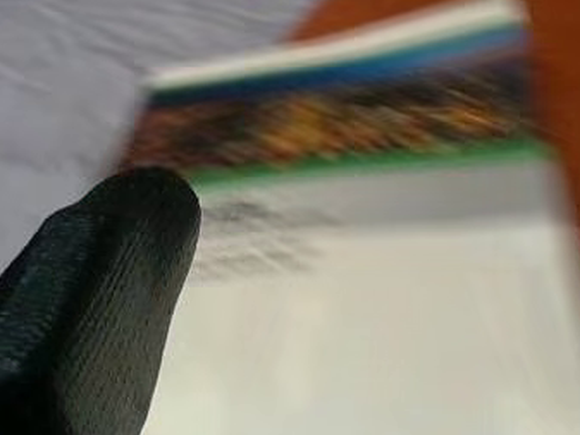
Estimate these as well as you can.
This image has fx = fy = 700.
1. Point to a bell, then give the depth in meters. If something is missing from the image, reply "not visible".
not visible
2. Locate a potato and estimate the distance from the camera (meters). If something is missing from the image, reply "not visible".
not visible
